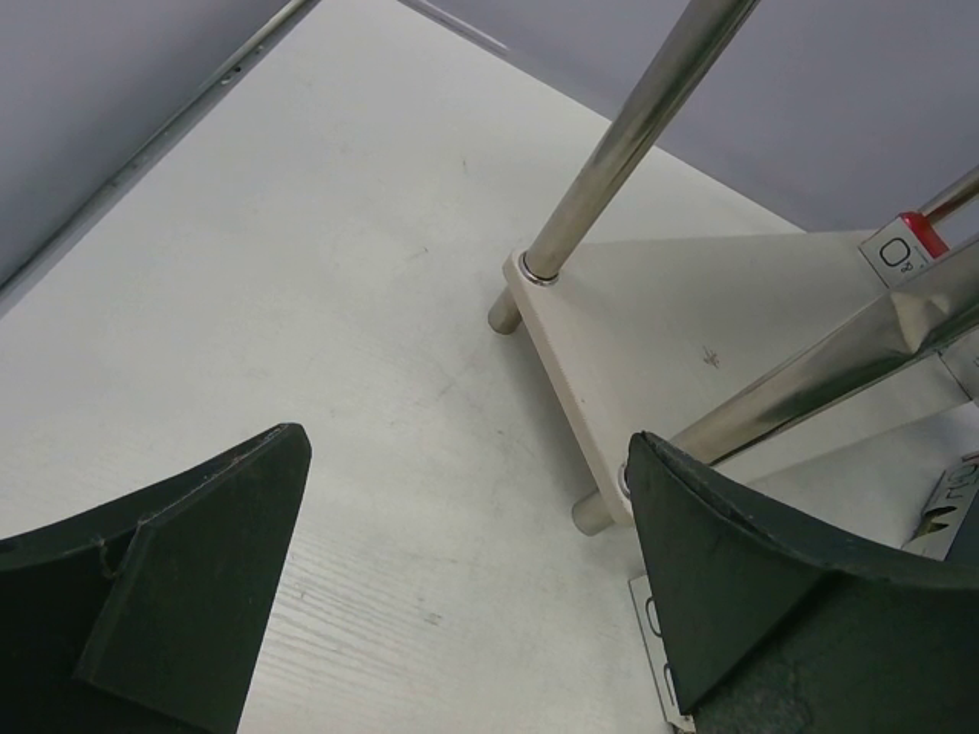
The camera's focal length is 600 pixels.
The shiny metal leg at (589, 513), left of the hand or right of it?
right
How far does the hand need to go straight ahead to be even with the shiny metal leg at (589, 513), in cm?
9.4
